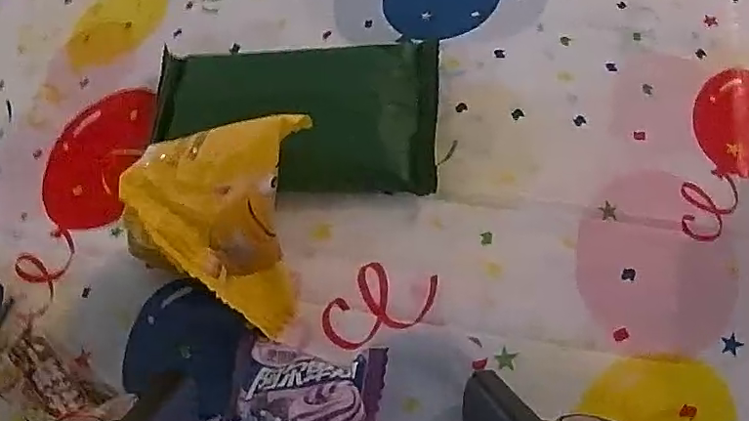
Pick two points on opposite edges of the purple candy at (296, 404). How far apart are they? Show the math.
Actual span ≈ 3.4 cm
Edge pixels: (233, 401), (379, 409)
Span in pixels = √((379 - 233)² + (409 - 401)²) = 146 px
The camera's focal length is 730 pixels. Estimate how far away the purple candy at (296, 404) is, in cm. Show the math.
Depth = focal length · actual span / span in pixels = 730 · 3.4 / 146 = 17.0 cm
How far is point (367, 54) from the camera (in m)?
0.208
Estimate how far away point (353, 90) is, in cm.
20.2
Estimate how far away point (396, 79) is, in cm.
20.1
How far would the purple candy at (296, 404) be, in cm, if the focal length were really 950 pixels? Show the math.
Depth = focal length · actual span / span in pixels = 950 · 3.4 / 146 = 22.1 cm
